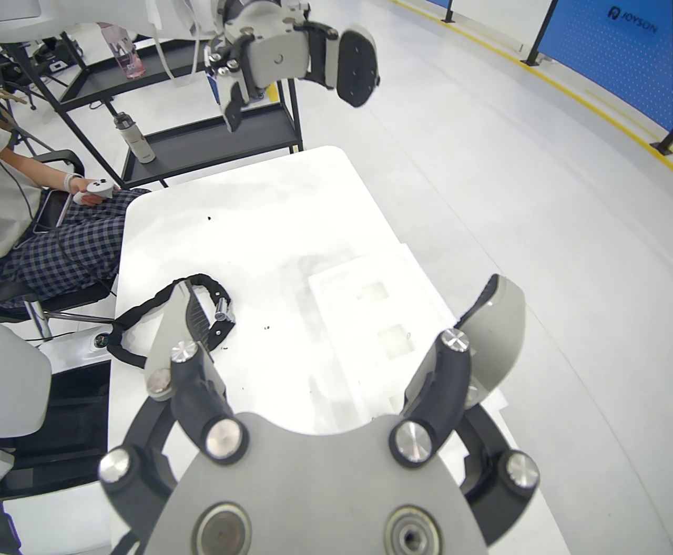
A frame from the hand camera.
- depth reading for the spot at (521, 265): 1150 millimeters
- direct distance the spot at (521, 265)–the spot at (322, 273): 1161 millimeters
- farther item, the spot at (439, 192) vs the spot at (106, 158): the spot at (106, 158)
- camera depth of the spot at (200, 295): 496 millimeters
- the spot at (355, 58) observed depth: 197 millimeters
- the spot at (322, 273) camera range: 461 millimeters
